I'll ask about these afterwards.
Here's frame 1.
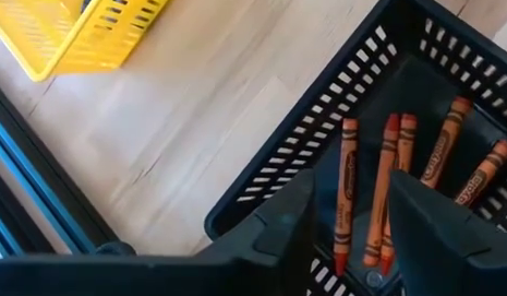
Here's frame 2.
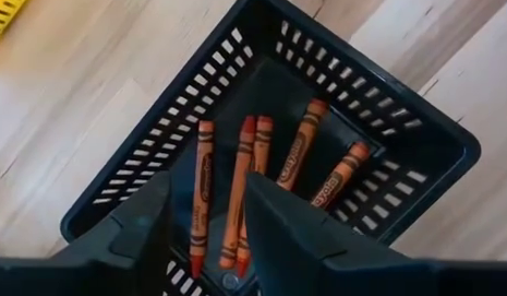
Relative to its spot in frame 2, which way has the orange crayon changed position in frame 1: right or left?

Right.

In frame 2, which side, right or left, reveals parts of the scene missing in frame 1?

Right.

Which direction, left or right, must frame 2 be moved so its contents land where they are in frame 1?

Right.

